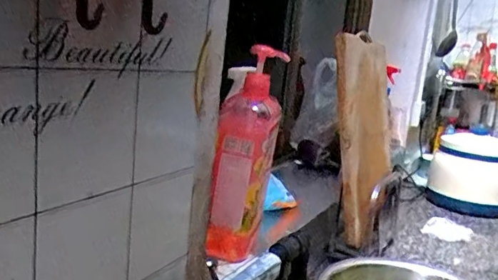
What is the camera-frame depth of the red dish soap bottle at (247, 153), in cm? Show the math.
Edges: (264, 44), (222, 260)
True size across the line of sight ≈ 29.8 cm
Size in pixels = sqrt((264 - 222)^2 + (260 - 44)^2) = 220 px
Focal length ≈ 470 px
Depth = focal length * true size / size in pixels = 470 * 29.8 / 220 = 63.7 cm
